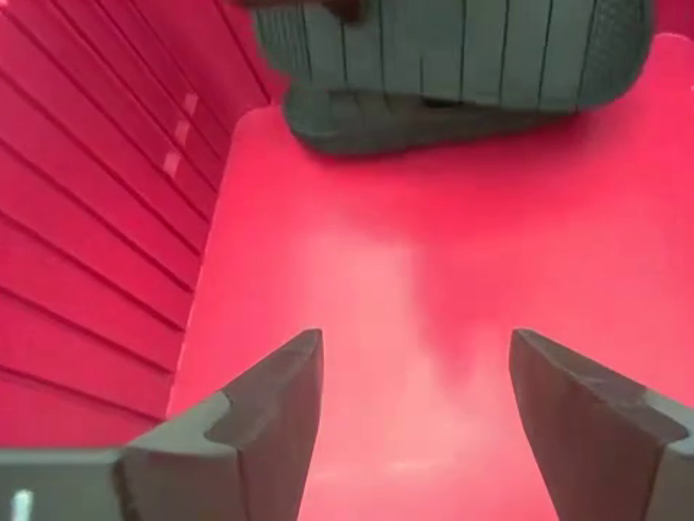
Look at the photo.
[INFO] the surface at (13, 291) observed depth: 21.9 centimeters.
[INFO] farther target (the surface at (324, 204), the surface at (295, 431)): The surface at (324, 204).
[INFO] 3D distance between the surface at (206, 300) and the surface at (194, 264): 3.0 centimeters.
